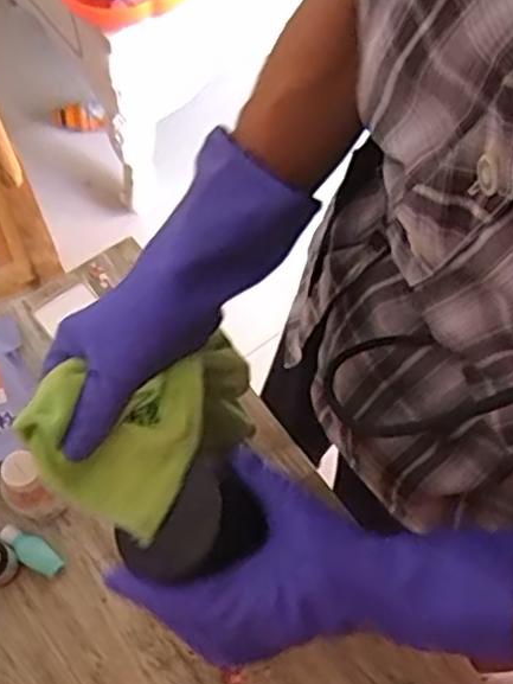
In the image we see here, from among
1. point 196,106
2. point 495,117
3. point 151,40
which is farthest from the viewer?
point 196,106

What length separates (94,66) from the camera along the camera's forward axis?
143.7 cm

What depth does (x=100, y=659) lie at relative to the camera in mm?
752

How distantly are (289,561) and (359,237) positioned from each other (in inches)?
8.44

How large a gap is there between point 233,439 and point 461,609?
19.7cm

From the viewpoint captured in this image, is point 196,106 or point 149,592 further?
point 196,106

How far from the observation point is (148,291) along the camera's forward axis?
446 millimetres

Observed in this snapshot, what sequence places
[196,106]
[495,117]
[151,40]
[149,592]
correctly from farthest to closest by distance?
1. [196,106]
2. [151,40]
3. [149,592]
4. [495,117]

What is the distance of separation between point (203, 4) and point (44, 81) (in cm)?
83.4

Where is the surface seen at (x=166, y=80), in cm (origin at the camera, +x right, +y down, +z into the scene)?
(-17.3, -49.2, 142.6)

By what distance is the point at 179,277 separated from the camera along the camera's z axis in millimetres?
443

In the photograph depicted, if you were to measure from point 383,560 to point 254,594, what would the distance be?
77 mm

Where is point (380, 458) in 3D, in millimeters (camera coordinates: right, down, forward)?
(89, 84, 522)

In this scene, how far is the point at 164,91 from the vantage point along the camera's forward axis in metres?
1.44

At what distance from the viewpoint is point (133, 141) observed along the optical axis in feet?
4.80

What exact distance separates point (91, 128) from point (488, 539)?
156.0 centimetres

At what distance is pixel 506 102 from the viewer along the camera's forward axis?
264 millimetres

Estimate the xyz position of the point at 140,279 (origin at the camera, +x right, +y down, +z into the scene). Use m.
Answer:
(-0.073, -0.038, 0.455)

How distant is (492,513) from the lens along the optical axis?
1.622 ft

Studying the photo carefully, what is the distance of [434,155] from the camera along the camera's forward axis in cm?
30.7

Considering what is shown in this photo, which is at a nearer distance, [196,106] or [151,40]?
[151,40]

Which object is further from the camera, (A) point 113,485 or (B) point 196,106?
(B) point 196,106

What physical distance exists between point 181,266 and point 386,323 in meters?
0.13
